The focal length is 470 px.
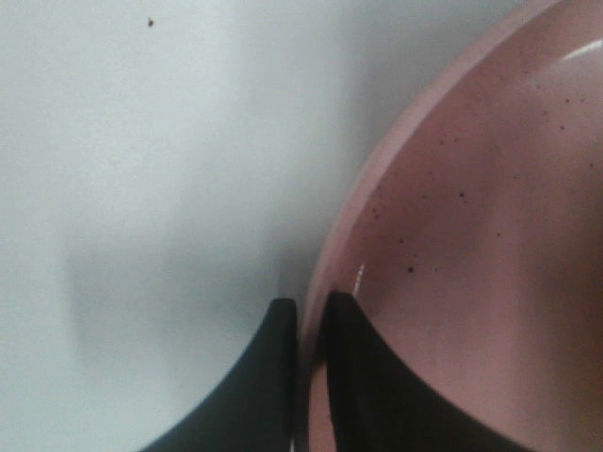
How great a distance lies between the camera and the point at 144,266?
0.410 feet

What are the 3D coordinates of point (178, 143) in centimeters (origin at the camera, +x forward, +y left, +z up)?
(12.0, 3.1, 1.7)

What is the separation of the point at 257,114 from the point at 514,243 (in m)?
0.07

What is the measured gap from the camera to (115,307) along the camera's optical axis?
126 mm

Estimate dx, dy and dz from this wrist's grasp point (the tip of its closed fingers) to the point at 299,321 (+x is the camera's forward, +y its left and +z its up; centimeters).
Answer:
(0.1, 0.1, 0.2)

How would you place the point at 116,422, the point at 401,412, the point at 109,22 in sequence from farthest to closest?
the point at 116,422 > the point at 109,22 > the point at 401,412

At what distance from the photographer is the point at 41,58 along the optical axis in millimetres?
113

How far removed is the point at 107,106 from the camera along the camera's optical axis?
0.12m

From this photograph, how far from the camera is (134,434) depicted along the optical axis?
134 mm

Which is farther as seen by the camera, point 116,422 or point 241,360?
point 116,422

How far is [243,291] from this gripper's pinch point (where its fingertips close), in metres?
0.02

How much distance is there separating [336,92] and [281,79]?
0.01 metres

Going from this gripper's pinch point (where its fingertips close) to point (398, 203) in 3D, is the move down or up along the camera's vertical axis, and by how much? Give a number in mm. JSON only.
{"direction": "up", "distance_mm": 32}

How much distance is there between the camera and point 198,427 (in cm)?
6.5

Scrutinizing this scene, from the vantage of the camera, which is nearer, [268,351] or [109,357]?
[268,351]

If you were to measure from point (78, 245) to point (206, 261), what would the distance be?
0.03 meters

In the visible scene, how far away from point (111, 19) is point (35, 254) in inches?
2.43

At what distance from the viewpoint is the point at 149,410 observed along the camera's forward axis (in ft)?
0.44

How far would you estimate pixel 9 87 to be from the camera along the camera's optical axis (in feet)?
0.37

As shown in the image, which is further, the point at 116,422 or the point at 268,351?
the point at 116,422

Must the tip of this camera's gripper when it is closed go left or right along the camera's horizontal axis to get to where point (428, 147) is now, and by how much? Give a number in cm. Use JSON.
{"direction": "right", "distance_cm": 3.0}

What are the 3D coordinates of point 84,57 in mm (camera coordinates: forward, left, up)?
(113, 52, 36)

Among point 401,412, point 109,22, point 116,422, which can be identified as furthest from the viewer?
point 116,422

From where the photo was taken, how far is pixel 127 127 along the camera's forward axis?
0.386ft

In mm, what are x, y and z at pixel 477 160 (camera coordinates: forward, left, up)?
(113, -42, 11)

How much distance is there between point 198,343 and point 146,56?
0.08m

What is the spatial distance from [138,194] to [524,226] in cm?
9.7
